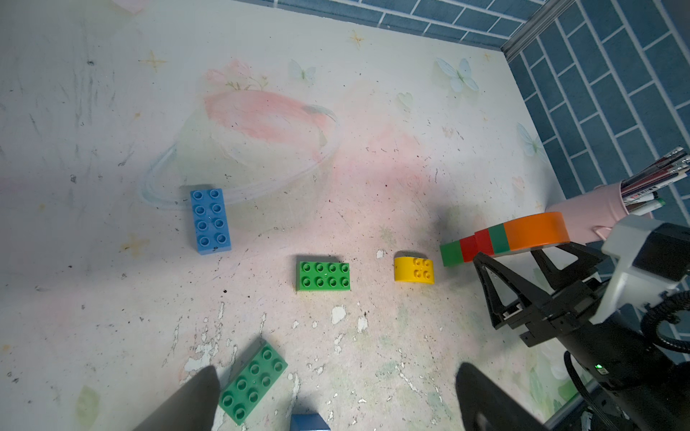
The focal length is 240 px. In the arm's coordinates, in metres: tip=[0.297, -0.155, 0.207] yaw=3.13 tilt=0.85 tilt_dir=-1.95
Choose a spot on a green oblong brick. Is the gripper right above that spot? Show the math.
Green oblong brick: pixel (497, 231)
Where the gripper would land: (271, 333)
Gap right in the image ≈ 0.242 m
Gap up in the image ≈ 0.105 m
Image right, in the arm's axes = (cos(yaw), sin(yaw)) = (cos(3.13), sin(3.13)) = (-1.000, 0.012)
Image up, in the arm's axes = (-sin(yaw), cos(yaw)) = (-0.012, -1.000)
Move = gap right × image right + gap up × image up = 0.242 × (-1.000, 0.012) + 0.105 × (-0.012, -1.000) = (-0.243, -0.102) m
New position = tip + move = (0.297, -0.155) + (-0.243, -0.102) = (0.054, -0.257) m
Distance to move = √((-0.243)² + (-0.102)²) = 0.264 m
Lined up (within 0.02 m)? 0.264 ≥ 0.02, so no
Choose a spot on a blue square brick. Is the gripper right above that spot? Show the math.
Blue square brick: pixel (207, 199)
Where the gripper would land: (271, 333)
Gap right in the image ≈ -0.080 m
Gap up in the image ≈ 0.129 m
Image right, in the arm's axes = (cos(yaw), sin(yaw)) = (cos(3.13), sin(3.13)) = (-1.000, 0.012)
Image up, in the arm's axes = (-sin(yaw), cos(yaw)) = (-0.012, -1.000)
Move = gap right × image right + gap up × image up = -0.080 × (-1.000, 0.012) + 0.129 × (-0.012, -1.000) = (0.078, -0.130) m
New position = tip + move = (0.297, -0.155) + (0.078, -0.130) = (0.375, -0.285) m
Distance to move = √(0.078² + (-0.130)²) = 0.152 m
Lined up (within 0.02 m)? 0.152 ≥ 0.02, so no
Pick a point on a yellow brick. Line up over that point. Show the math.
Yellow brick: pixel (413, 268)
Where the gripper would land: (271, 333)
Gap right in the image ≈ 0.184 m
Gap up in the image ≈ 0.073 m
Image right, in the arm's axes = (cos(yaw), sin(yaw)) = (cos(3.13), sin(3.13)) = (-1.000, 0.012)
Image up, in the arm's axes = (-sin(yaw), cos(yaw)) = (-0.012, -1.000)
Move = gap right × image right + gap up × image up = 0.184 × (-1.000, 0.012) + 0.073 × (-0.012, -1.000) = (-0.185, -0.071) m
New position = tip + move = (0.297, -0.155) + (-0.185, -0.071) = (0.112, -0.226) m
Distance to move = √((-0.185)² + (-0.071)²) = 0.198 m
Lined up before moving (within 0.02 m)? 0.198 ≥ 0.02, so no
